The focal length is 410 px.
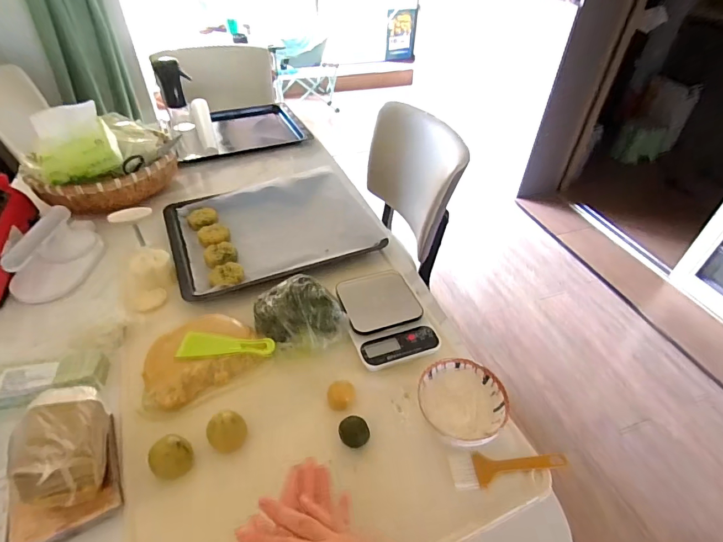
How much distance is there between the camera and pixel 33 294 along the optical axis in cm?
73.7

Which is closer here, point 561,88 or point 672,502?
point 672,502

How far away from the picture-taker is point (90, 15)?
152.8 cm

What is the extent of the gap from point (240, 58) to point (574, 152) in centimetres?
174.2

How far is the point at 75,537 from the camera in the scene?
1.493 ft

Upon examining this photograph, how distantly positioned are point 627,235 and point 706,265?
0.375m

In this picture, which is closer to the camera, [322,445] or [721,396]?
[322,445]

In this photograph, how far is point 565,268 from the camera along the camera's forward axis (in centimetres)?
193.8

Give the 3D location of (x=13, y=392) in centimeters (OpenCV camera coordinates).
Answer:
(-46.8, 16.4, 54.9)

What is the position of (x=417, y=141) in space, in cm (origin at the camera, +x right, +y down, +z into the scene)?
(15.5, -35.8, 112.2)

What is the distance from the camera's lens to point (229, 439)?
0.515 m

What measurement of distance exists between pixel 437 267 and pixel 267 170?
99.9 centimetres

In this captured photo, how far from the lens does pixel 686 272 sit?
1.829 metres

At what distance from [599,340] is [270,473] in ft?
5.108

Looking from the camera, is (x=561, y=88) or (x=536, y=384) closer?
(x=536, y=384)

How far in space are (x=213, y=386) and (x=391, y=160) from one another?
0.872 metres

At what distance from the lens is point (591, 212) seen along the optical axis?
2.172 metres

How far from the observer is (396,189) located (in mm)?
1237

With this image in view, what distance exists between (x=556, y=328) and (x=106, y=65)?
82.63 inches

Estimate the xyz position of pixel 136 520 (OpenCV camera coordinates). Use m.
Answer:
(-0.256, 0.284, 0.464)

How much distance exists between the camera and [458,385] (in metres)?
0.557

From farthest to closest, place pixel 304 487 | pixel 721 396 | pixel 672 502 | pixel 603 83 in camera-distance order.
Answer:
1. pixel 603 83
2. pixel 721 396
3. pixel 672 502
4. pixel 304 487

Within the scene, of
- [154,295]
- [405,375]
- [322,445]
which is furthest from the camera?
[154,295]
